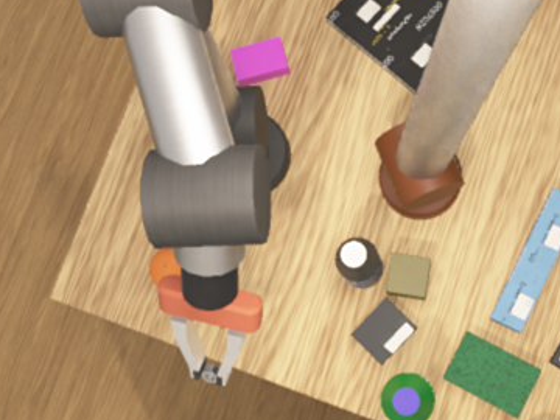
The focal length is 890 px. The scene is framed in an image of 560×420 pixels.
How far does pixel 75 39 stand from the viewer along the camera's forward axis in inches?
94.91

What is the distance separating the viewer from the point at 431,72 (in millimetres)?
824

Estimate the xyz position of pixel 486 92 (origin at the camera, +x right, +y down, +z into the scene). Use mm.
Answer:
(193, -110, 824)

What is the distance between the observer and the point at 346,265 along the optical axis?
1110 millimetres

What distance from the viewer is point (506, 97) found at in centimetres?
124.4

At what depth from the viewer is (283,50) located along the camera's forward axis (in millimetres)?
1292

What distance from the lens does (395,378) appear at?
1.067m

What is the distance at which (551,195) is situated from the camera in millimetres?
1173

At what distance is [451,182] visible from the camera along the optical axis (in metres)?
1.096

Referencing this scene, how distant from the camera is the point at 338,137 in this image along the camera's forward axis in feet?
4.183
